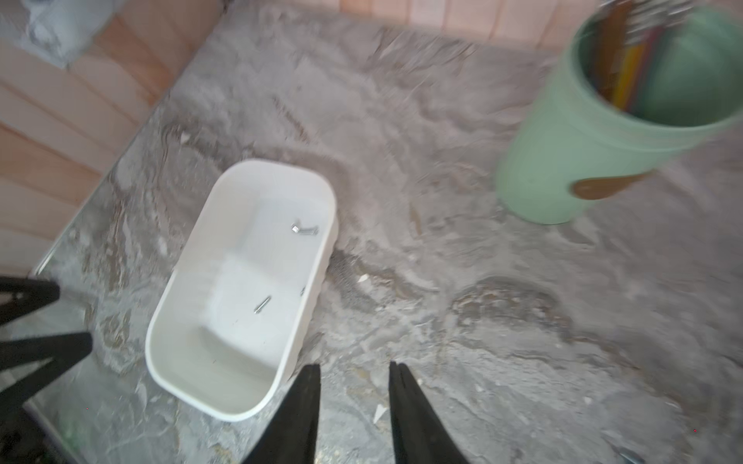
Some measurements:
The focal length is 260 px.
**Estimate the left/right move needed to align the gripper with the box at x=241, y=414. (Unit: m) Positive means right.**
-0.106

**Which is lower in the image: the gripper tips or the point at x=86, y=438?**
the point at x=86, y=438

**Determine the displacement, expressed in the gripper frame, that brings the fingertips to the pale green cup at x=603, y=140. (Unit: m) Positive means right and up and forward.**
(0.179, 0.057, 0.135)

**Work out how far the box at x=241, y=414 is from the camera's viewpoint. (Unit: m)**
0.236

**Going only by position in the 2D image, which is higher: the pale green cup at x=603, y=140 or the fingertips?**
the pale green cup at x=603, y=140

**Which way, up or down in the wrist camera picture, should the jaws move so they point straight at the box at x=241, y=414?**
down

